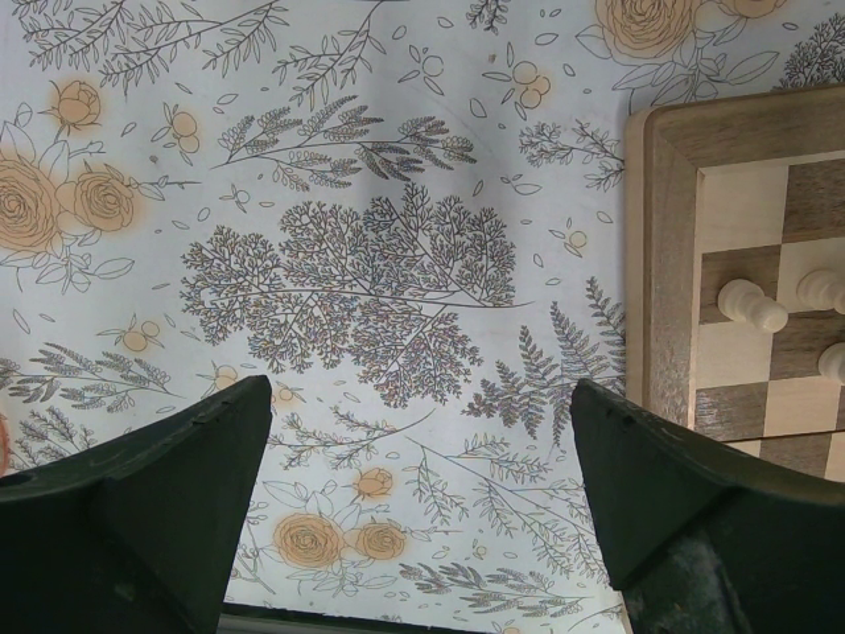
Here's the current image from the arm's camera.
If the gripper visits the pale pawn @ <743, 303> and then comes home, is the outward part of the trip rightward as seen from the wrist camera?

yes

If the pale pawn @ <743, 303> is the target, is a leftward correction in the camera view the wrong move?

yes

